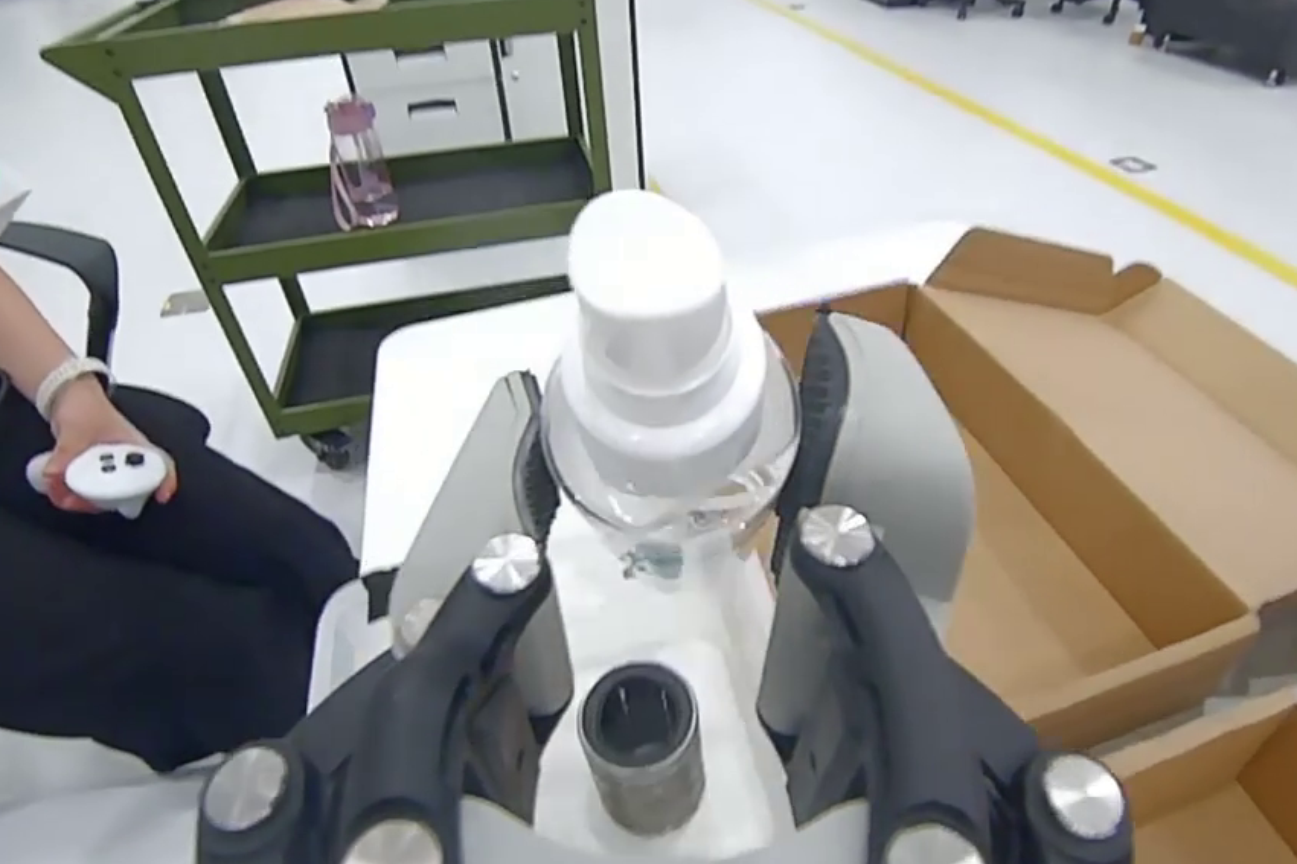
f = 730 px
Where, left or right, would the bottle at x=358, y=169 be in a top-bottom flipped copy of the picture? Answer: Left.
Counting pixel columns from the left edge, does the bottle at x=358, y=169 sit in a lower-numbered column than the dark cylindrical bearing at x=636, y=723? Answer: Yes.
